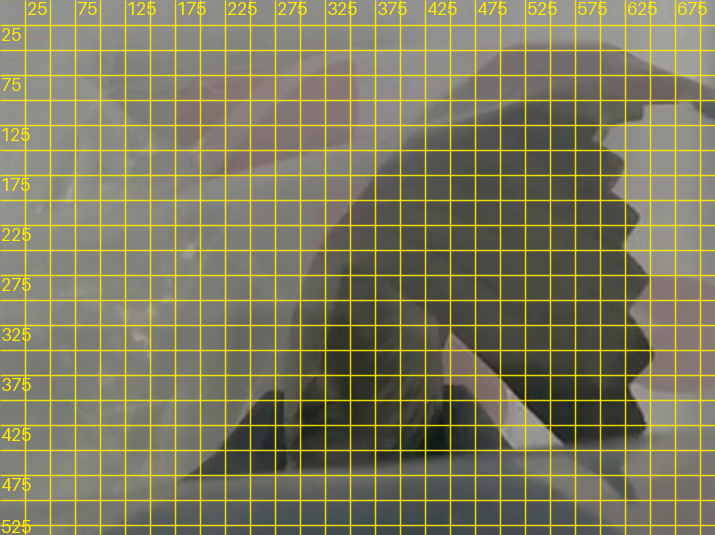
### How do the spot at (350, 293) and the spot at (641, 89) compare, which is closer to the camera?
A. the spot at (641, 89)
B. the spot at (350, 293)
B

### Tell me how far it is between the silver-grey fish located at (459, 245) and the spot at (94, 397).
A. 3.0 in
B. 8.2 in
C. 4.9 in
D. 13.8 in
C

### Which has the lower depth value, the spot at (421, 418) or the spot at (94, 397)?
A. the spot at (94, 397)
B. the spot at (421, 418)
B

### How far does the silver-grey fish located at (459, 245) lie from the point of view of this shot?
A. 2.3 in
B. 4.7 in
B

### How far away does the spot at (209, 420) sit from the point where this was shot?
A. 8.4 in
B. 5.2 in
A

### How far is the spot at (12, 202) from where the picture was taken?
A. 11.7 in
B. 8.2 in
B

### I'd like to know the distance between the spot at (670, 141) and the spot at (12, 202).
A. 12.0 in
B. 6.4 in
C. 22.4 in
B

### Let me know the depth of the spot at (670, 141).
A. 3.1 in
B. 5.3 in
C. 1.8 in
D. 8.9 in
D

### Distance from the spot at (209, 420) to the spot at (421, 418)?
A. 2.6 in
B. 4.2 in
B

